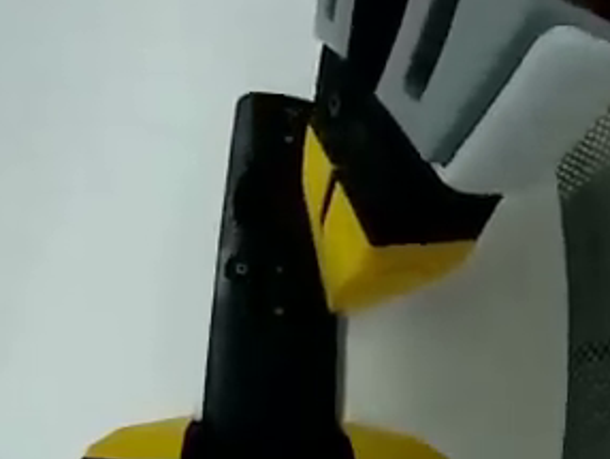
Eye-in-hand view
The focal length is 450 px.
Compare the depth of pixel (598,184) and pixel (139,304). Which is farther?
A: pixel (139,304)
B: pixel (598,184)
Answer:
B
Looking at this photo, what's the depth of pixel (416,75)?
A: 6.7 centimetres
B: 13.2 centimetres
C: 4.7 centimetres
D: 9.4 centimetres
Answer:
A
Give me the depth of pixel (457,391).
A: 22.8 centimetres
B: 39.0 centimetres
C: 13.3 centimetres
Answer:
C
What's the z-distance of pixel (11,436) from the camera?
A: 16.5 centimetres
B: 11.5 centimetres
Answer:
B
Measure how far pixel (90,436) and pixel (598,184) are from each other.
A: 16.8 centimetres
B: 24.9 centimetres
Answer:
B
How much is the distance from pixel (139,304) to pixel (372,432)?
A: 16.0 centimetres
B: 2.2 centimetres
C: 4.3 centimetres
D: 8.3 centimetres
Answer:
D
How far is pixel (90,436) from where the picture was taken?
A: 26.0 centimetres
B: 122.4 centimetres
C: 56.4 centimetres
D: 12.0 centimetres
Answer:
D
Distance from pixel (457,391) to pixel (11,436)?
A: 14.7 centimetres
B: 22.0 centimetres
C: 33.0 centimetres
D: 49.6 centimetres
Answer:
A
